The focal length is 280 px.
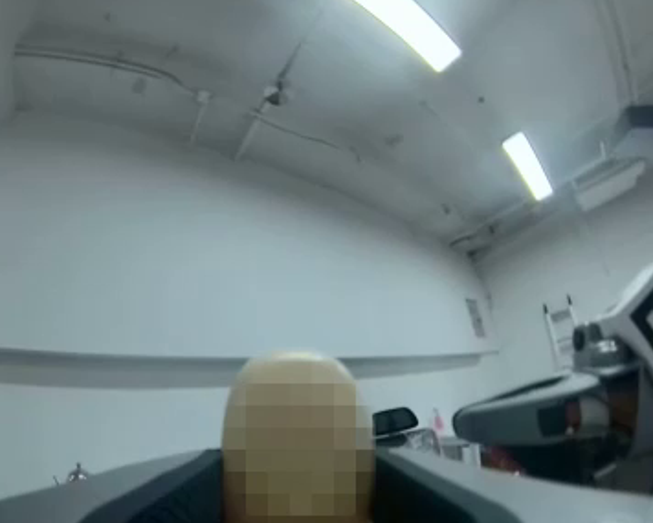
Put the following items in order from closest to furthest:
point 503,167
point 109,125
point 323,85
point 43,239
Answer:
point 43,239 < point 109,125 < point 323,85 < point 503,167

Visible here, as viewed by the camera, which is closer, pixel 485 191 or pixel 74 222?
pixel 74 222

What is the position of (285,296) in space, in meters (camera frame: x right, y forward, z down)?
(-0.267, 1.778, 0.223)

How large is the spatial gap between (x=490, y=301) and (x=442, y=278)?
148.8cm

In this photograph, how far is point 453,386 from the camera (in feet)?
9.30

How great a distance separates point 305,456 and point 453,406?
3.32 meters

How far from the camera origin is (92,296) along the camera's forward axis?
3.437 ft

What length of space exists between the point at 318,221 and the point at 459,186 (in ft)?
6.64

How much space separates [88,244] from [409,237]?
312.4cm

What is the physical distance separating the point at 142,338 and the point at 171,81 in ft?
5.33

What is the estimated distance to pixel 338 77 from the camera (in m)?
2.04

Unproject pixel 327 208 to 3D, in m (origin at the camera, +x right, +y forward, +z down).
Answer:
(0.012, 2.558, -0.485)

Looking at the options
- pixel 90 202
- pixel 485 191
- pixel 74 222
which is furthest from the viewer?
pixel 485 191

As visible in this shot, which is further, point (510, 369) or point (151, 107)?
point (510, 369)

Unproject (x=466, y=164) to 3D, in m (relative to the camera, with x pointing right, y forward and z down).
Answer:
(1.580, 3.044, -1.131)

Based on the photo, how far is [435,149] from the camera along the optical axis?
281.2cm

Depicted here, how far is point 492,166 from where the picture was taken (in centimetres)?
310.0

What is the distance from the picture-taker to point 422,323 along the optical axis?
2.68m

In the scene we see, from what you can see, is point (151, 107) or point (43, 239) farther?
point (151, 107)

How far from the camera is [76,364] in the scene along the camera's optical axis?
95.2cm

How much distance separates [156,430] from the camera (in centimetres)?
103.7

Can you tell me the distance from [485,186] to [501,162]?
0.40 m

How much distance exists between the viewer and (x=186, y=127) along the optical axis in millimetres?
1886
